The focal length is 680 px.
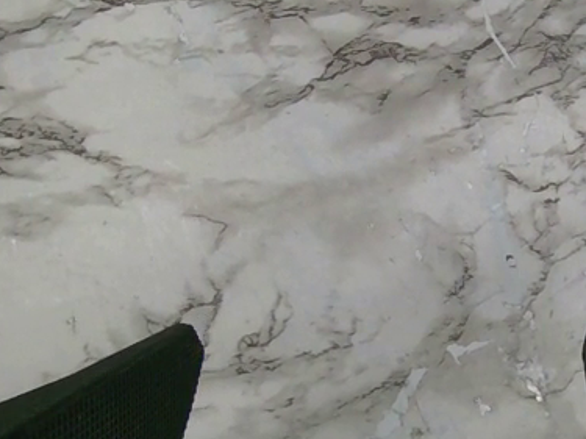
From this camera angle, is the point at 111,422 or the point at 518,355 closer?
the point at 111,422

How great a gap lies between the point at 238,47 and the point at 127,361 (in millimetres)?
189

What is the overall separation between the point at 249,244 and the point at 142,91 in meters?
0.073

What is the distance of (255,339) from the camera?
27.8 cm

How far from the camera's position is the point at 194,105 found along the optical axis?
284 mm

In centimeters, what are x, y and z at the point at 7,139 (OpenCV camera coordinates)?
(-10.6, -3.0, 28.3)

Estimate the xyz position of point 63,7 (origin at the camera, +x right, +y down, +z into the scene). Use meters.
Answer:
(-0.086, -0.082, 0.287)

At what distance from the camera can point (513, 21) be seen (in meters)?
0.287

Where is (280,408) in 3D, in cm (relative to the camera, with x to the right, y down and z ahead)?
(-0.4, 7.7, 27.6)

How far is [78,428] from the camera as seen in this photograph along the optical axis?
0.102 metres

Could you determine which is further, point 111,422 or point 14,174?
point 14,174

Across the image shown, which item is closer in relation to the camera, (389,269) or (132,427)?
(132,427)

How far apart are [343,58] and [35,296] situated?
152 mm

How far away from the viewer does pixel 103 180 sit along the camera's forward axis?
0.926 ft

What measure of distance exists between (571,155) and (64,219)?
0.209m

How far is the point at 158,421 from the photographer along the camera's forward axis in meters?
0.131

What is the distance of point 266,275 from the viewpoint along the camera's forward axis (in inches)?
11.02

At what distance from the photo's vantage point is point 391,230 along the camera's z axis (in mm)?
281

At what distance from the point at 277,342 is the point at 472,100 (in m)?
0.131

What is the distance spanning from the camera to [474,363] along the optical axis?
27.7cm

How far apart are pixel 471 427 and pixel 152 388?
18.7cm
